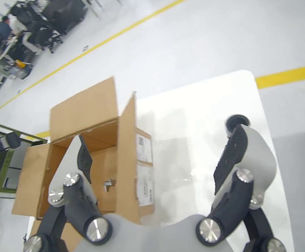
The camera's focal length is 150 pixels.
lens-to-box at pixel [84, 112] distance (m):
0.4
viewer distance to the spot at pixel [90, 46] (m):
2.6
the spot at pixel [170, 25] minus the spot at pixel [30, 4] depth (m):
-1.3
